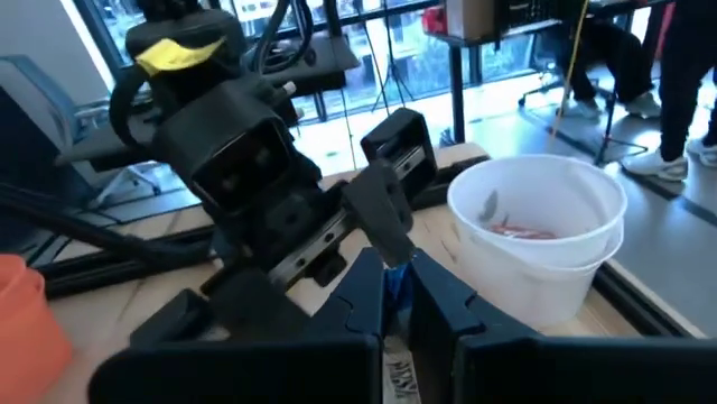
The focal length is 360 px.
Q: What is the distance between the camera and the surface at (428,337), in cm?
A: 7
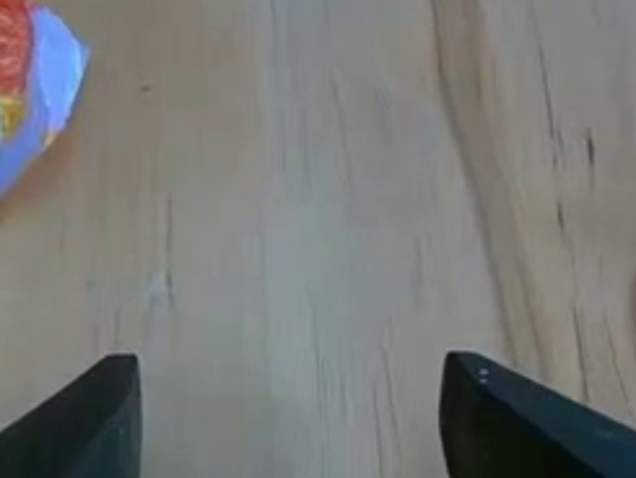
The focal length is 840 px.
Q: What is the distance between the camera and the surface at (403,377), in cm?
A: 13
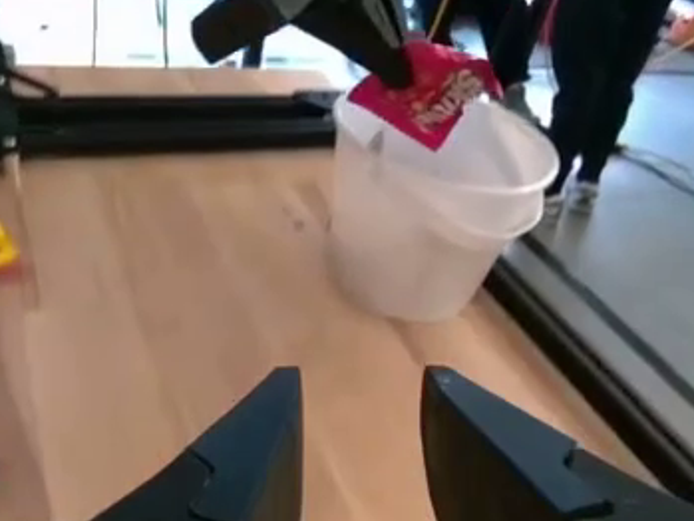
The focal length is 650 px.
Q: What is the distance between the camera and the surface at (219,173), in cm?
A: 54
